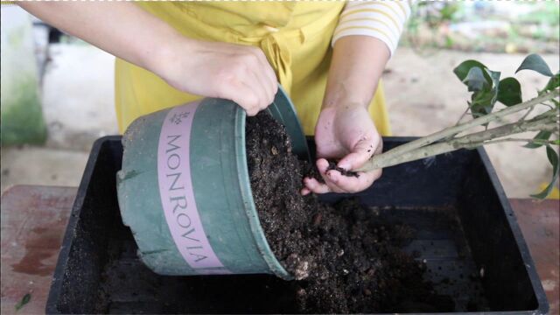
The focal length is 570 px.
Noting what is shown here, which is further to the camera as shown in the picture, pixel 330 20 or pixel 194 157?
pixel 330 20

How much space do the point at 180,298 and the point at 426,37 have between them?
2.47 m

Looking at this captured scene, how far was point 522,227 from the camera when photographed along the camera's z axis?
115 cm

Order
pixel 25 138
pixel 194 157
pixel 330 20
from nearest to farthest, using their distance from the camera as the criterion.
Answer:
pixel 194 157
pixel 330 20
pixel 25 138

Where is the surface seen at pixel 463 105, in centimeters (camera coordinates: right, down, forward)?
(85, -24, 264)

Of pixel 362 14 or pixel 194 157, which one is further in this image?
pixel 362 14

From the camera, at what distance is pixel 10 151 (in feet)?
7.70

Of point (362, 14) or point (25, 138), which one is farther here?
point (25, 138)

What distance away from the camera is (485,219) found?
1.07 m

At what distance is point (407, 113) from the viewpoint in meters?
2.59

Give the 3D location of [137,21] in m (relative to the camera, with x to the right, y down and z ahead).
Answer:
(-0.20, -0.19, 0.81)

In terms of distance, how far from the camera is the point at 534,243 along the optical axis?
3.67 feet

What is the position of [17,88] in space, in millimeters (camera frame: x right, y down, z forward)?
(-994, -260, 2156)

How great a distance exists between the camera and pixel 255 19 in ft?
3.42

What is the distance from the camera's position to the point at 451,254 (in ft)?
3.65

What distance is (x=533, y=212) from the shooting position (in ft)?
3.88

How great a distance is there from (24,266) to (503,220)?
0.87 m

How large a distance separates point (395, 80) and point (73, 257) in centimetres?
217

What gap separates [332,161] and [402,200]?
0.23m

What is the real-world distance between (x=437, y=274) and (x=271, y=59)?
0.51 meters

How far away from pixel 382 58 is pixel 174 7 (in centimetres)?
42

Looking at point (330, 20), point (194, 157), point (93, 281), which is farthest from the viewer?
point (330, 20)

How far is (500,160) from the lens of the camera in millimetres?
2396
